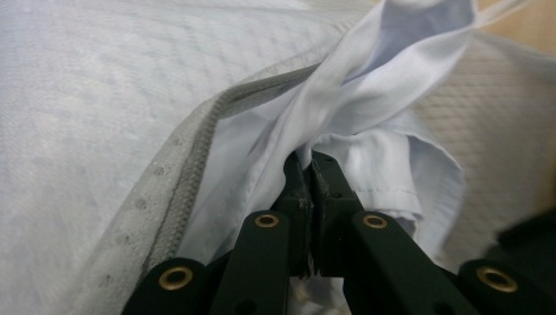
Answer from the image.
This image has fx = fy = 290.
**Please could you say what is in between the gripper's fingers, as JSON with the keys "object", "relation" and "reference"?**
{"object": "smooth, shiny pale fabric", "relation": "in between", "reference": "gripper fingers"}

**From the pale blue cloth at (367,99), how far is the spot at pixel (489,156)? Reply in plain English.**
Approximately 83 millimeters.

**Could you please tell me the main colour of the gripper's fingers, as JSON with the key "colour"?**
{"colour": "black"}

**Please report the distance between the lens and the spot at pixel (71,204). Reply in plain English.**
Estimated at 142 millimeters.

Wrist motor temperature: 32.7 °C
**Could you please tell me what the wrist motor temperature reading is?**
The wrist motor temperature is 32.7 °C.

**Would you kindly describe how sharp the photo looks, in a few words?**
Soft and somewhat blurry

